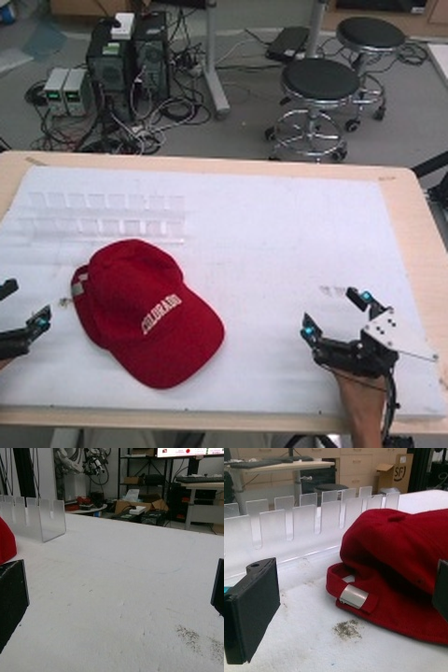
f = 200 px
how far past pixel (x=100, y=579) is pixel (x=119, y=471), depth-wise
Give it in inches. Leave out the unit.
117.3
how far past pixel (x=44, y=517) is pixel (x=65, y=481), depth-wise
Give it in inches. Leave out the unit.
108.2
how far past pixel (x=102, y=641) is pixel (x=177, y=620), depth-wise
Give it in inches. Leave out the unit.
1.0
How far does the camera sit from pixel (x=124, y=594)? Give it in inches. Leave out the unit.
8.8
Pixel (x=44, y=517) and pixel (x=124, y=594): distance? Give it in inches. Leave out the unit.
9.5
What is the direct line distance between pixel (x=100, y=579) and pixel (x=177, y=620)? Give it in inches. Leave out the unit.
4.0
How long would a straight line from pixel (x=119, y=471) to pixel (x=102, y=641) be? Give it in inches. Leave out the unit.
133.9
